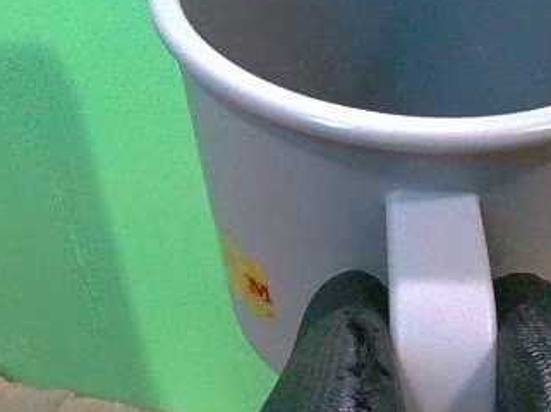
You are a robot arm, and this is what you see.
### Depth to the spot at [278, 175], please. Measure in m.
0.096 m.

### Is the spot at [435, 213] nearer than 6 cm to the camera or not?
Nope.

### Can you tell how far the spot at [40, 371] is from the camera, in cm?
38.8 cm.

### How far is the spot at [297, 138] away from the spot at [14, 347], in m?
0.342 m.

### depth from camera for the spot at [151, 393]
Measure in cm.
35.4 cm.

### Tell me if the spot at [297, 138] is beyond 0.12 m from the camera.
Nope.

